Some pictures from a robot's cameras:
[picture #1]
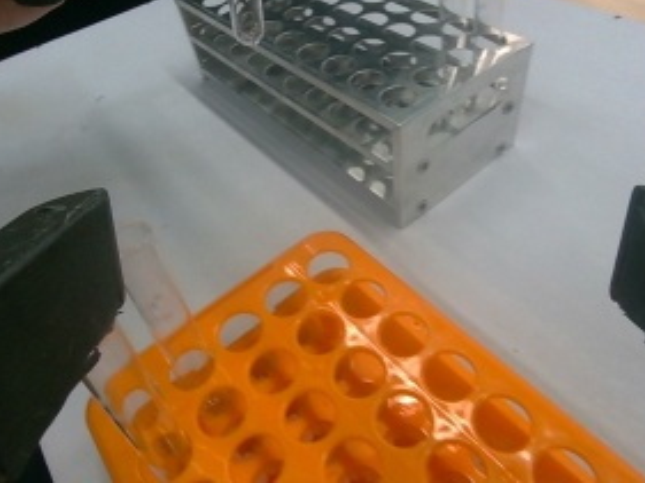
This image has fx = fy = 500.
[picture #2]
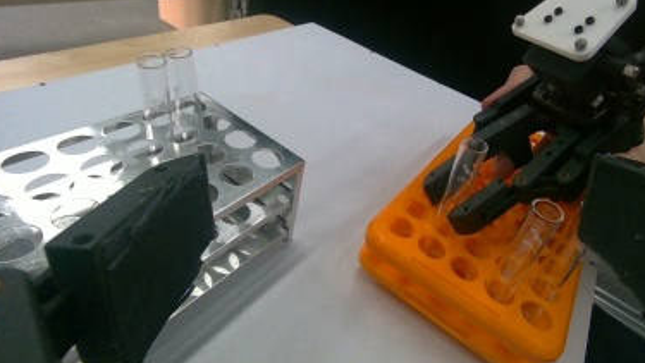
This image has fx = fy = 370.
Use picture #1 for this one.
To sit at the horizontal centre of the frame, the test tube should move right.
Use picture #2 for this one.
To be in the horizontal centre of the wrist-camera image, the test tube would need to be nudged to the left.
